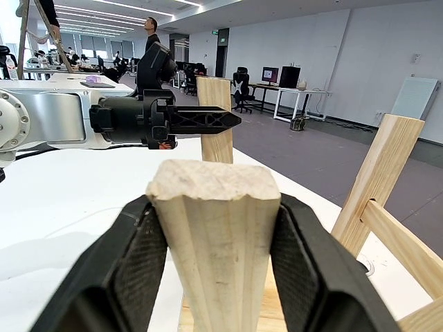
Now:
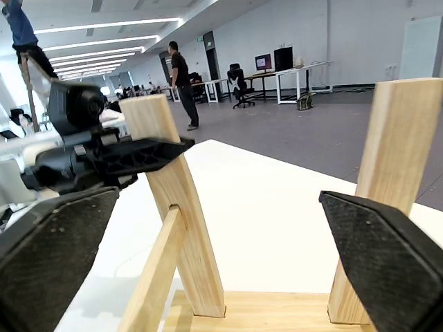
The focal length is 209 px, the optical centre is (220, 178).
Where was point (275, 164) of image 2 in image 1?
[275, 176]
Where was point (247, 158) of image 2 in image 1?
[249, 163]
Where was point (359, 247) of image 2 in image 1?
on the gripper
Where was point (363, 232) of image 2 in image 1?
on the gripper
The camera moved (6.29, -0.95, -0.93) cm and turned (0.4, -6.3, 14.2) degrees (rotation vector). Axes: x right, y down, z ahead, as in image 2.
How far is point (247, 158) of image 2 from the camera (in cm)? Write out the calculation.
Match in image 1: (249, 163)
Lens distortion: small
With the camera's turn undone = (249, 163) rotated by (-0.4, 6.3, -14.2) degrees = (268, 154)
Parallax in x = 268 - 247 = 21 px
Pixels from centre = 268 - 220 = 48 px
Depth = (focal length × move right - pixels from centre × move ahead) / parallax = (209 × 6.29 - 48 × (-0.93)) / 21 = (1314.61 - (-44.64)) / 21 = 1359.25 / 21 = 64.7 cm
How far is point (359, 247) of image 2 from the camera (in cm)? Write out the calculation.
Match in image 1: it moves with the camera, so can't triangulate
Depth ≈ 7.1 cm
